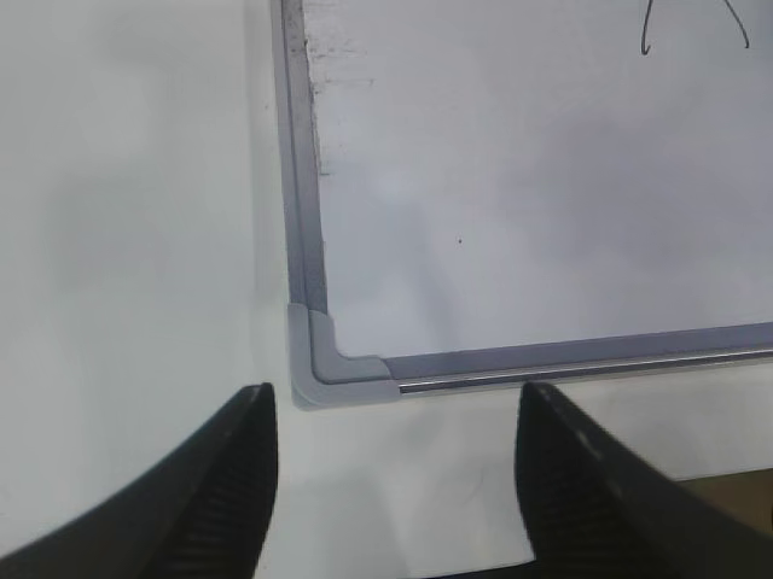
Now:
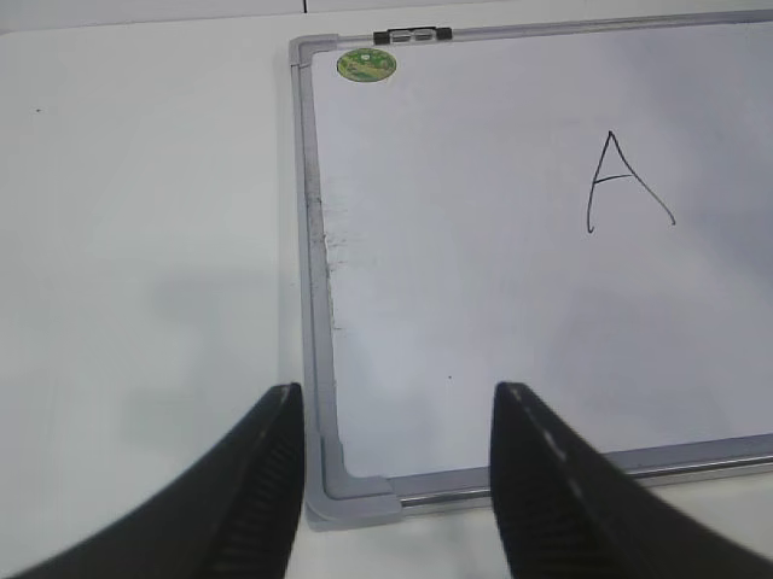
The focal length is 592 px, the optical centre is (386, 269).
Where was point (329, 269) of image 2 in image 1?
[313, 91]
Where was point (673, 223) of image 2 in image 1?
[746, 46]
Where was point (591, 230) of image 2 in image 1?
[645, 52]
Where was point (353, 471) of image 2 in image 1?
[345, 349]
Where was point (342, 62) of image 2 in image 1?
out of view
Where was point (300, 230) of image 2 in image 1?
[273, 31]
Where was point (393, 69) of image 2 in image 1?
out of view
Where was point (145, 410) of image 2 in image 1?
[94, 266]
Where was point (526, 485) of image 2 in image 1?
on the gripper
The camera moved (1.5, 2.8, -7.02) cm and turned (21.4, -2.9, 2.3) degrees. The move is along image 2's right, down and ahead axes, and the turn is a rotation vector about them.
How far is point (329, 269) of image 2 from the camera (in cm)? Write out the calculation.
Match in image 1: (313, 91)
Lens distortion: small
Corrected for the turn = (313, 91) rotated by (-21.4, 2.9, -2.3) degrees = (343, 320)
Shift in y = 320 - 269 = 51 px
Pixels from centre = 320 - 269 = 51 px
Depth = (focal length · move down - pixels from centre · move ahead) / shift = (592 · 2.8 - 51 · (-7.02)) / 51 = (1657.6 - (-358.02)) / 51 = 2015.62 / 51 = 39.5 cm
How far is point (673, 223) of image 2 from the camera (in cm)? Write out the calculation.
Match in image 1: (746, 46)
Lens distortion: small
Corrected for the turn = (746, 46) rotated by (-21.4, 2.9, -2.3) degrees = (757, 260)
Shift in x = 757 - 673 = 84 px
Pixels from centre = 757 - 386 = 371 px
Depth = (focal length · move right - pixels from centre · move ahead) / shift = (592 · 1.5 - 371 · (-7.02)) / 84 = (888 - (-2604.42)) / 84 = 3492.42 / 84 = 41.6 cm
